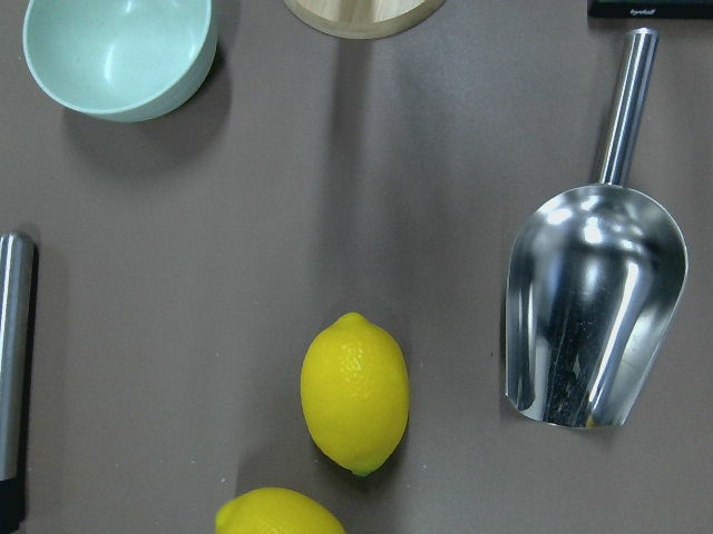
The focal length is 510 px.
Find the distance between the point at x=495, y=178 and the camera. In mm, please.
353 mm
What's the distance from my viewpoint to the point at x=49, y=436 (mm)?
364 mm
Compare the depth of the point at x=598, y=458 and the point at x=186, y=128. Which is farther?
the point at x=186, y=128
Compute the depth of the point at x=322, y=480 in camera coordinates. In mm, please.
337 mm
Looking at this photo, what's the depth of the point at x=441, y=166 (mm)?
358 mm
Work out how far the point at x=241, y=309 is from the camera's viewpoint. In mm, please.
361 mm
